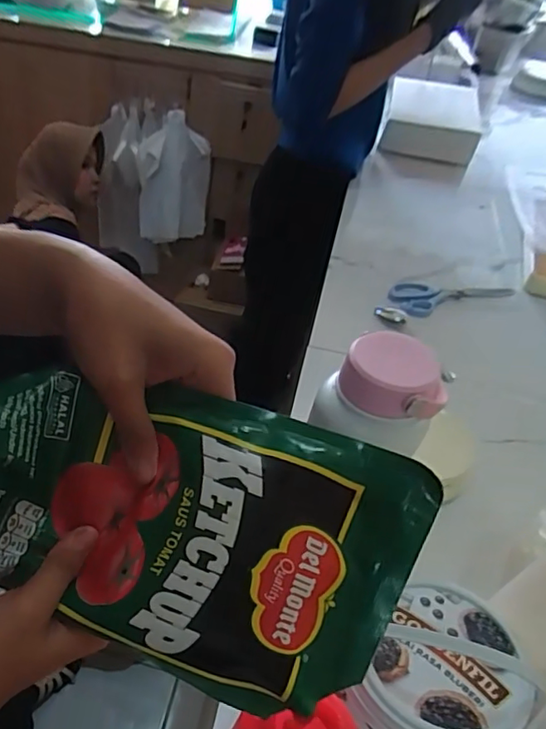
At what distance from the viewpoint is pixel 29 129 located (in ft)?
6.376

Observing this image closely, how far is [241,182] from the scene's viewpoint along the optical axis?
1.857 metres

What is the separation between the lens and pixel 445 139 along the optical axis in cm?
136.7

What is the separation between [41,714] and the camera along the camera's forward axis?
3.178ft

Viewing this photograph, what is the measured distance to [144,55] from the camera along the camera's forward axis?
5.787ft

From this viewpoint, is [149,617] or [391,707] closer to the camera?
[149,617]

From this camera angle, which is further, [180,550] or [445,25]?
[445,25]

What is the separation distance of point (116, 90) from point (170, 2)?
1.019 ft

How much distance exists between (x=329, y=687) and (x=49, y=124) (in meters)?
2.028

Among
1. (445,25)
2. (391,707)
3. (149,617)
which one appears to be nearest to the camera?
(149,617)

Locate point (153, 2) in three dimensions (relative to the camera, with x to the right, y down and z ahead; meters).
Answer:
(-0.391, -0.937, 1.880)

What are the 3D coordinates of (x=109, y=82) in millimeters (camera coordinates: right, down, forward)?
(-508, -733, 1804)

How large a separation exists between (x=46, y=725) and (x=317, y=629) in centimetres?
109.9

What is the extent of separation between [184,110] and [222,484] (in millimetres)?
1683

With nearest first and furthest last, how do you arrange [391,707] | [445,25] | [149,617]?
[149,617] < [391,707] < [445,25]

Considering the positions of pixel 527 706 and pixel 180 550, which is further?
pixel 527 706

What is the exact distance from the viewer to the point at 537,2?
1741mm

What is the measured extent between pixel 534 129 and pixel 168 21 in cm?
96.1

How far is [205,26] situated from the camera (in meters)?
1.819

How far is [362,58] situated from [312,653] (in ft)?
3.473

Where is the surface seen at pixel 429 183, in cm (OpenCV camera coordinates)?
(26.8, -29.1, 128.8)

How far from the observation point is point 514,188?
1241mm

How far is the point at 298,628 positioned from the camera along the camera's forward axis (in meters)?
0.239
